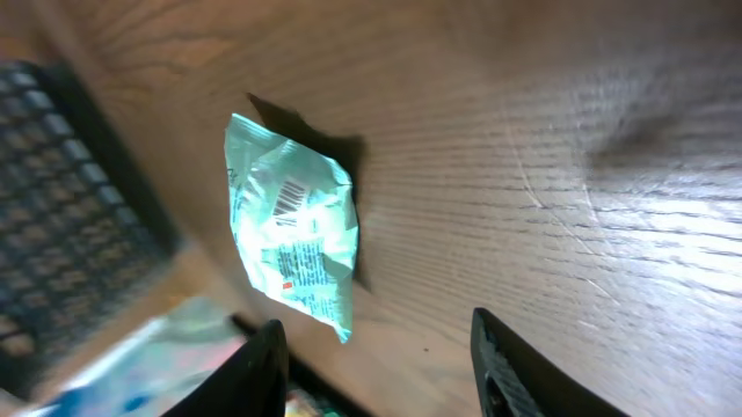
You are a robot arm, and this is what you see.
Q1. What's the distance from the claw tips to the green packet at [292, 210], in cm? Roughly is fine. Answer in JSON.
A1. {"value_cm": 9}

